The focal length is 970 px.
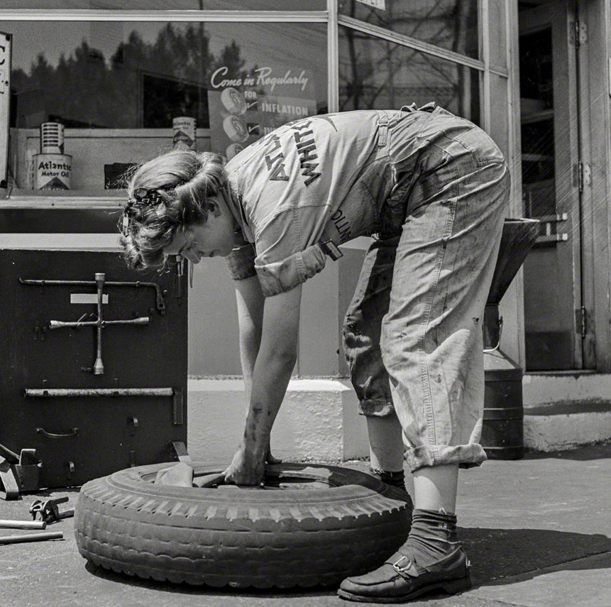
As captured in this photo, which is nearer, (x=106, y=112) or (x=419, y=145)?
(x=419, y=145)

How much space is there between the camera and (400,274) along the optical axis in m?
2.88

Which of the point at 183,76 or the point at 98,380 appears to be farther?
the point at 183,76

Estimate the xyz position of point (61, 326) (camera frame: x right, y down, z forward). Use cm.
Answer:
(-116, 11, 457)

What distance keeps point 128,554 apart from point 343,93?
396 centimetres

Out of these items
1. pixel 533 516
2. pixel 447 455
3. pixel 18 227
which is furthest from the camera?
pixel 18 227

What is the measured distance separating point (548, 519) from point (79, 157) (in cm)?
337

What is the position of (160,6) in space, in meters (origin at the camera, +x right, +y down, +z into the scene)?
(-0.89, -1.81, 5.82)

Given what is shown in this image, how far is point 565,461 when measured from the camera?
232 inches

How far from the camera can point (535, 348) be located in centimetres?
857

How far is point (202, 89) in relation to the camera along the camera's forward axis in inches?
232

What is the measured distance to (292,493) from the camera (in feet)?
9.12

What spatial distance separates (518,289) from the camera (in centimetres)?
737

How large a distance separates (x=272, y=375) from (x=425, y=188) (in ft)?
2.41

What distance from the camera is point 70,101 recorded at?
18.7ft

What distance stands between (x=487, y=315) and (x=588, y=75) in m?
3.52

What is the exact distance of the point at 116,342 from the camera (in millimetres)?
4687

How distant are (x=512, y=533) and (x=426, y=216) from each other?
4.61 ft

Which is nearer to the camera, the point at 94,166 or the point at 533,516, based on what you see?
the point at 533,516

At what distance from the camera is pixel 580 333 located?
27.2 feet

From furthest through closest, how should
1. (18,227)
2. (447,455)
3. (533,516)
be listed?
(18,227) > (533,516) > (447,455)

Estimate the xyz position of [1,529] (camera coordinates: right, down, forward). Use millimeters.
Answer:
(-1171, 867, 3746)

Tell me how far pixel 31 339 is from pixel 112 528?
199 centimetres
